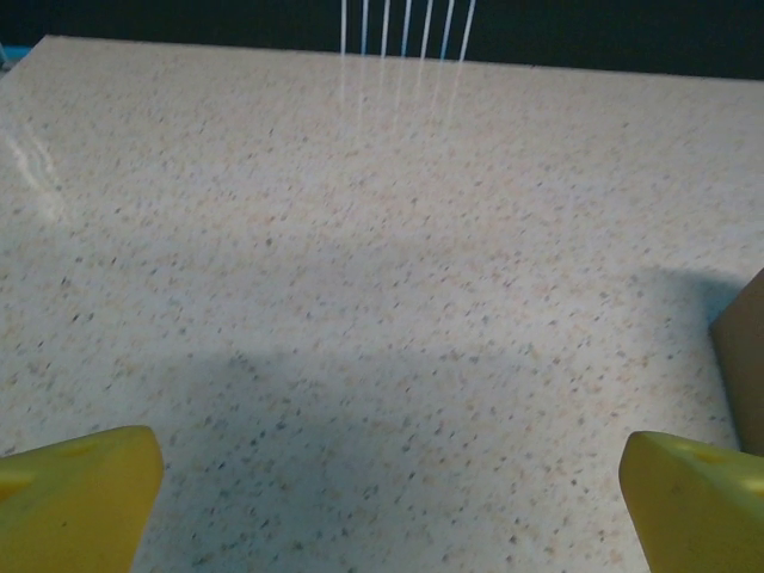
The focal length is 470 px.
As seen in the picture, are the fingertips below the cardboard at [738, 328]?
Yes.
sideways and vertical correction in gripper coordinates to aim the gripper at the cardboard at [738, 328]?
You'd move 170 mm to the right and 48 mm down.
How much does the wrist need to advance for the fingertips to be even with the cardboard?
Approximately 126 mm.
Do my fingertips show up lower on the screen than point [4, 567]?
No.
